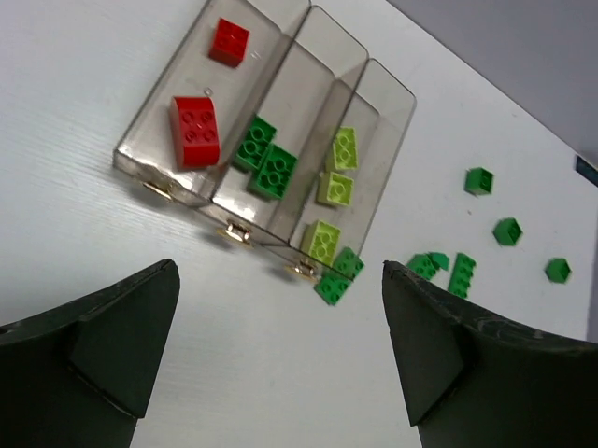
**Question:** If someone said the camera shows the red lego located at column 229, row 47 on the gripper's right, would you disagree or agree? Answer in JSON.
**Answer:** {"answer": "disagree"}

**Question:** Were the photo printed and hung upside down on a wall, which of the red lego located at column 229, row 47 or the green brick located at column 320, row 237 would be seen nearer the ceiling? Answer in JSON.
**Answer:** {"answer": "the green brick"}

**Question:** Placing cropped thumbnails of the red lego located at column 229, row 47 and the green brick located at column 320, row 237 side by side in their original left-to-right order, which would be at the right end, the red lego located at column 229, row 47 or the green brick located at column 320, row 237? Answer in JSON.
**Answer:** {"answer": "the green brick"}

